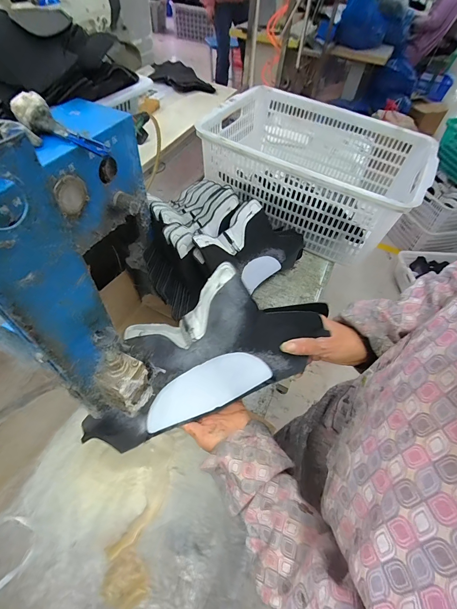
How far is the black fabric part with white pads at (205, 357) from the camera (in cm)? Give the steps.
Edge pixels: (82, 423), (329, 312)
True span across the view ≈ 40.3 cm
Apparent span = √((329 − 82)² + (423 − 312)²) = 271 px
Focal length ≈ 300 px
Depth = focal length × true span / apparent span = 300 × 40.3 / 271 = 44.6 cm
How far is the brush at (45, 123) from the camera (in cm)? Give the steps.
Edge pixels: (19, 92), (104, 157)
True span across the view ≈ 14.2 cm
Apparent span = √((104 − 19)² + (157 − 92)²) = 107 px
Depth = focal length × true span / apparent span = 300 × 14.2 / 107 = 39.8 cm
